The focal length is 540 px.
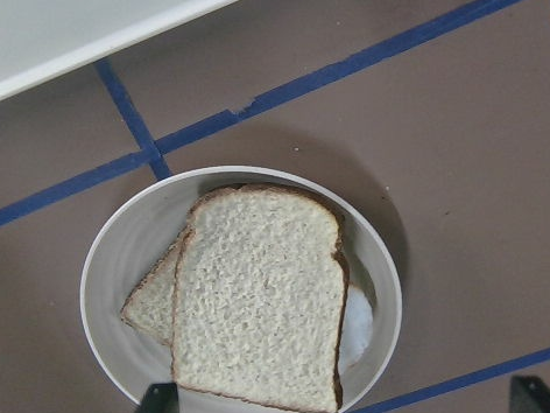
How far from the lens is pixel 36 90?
0.32 m

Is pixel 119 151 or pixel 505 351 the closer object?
pixel 119 151

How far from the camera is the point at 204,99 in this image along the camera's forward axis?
31.6 cm

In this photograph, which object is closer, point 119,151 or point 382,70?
point 382,70

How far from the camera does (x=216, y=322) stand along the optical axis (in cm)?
33.3

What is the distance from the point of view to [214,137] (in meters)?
0.33

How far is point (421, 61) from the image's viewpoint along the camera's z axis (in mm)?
299

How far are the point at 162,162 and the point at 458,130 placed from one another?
17.8cm

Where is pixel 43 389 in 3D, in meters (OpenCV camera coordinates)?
(-0.169, 0.133, 0.407)

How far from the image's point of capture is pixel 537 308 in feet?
1.17

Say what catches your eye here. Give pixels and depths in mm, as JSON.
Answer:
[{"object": "round cream-white plate", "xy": [111, 266], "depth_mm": 342}]

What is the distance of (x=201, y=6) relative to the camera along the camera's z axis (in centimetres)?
29.1

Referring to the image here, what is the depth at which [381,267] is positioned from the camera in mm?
330

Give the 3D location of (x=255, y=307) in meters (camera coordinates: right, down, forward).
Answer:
(-0.011, 0.060, 0.325)

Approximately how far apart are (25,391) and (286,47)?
0.31 m

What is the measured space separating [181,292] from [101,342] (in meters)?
0.07

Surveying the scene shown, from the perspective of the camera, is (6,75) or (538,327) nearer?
(6,75)

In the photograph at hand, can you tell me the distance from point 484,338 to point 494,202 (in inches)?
4.01
